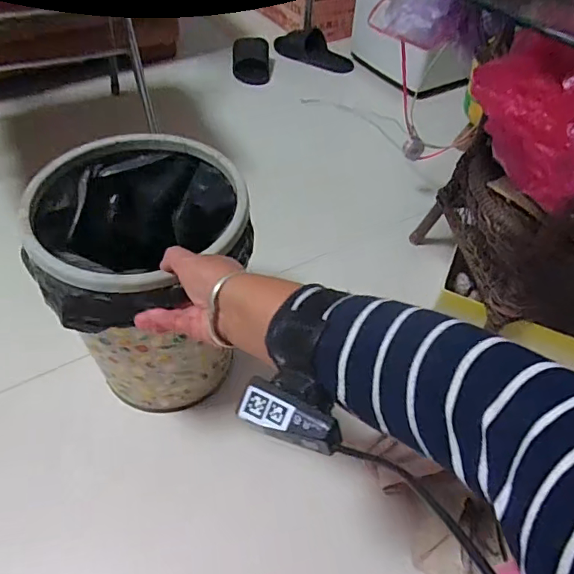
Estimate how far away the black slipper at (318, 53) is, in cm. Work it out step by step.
Edges: (274, 40), (353, 65)
Actual span parallel to the image plane: about 24.2 cm
Span in the image = sqrt((353 - 274)^2 + (65 - 40)^2) = 83 px
Focal length: about 500 px
Depth = focal length * actual span / span in the image = 500 * 24.2 / 83 = 145.8 cm
